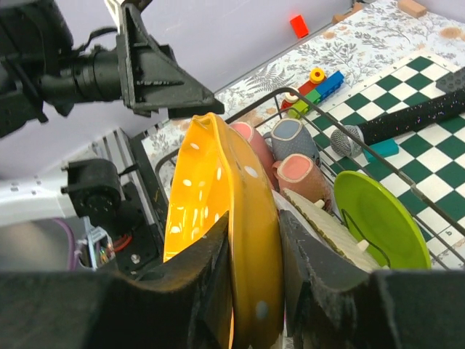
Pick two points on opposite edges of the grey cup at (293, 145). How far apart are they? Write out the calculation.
Actual span ≈ 5.8 cm
Edge pixels: (274, 155), (311, 136)
Span in pixels = sqrt((311 - 274)^2 + (155 - 136)^2) = 42 px
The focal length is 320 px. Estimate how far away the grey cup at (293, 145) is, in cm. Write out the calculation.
Distance = focal length * actual span / span in pixels = 320 * 5.8 / 42 = 44.2 cm
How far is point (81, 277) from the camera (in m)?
0.034
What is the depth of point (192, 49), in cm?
74.2
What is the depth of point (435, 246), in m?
0.403
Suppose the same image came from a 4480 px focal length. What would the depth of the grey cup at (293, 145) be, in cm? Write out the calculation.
Distance = focal length * actual span / span in pixels = 4480 * 5.8 / 42 = 618.7 cm
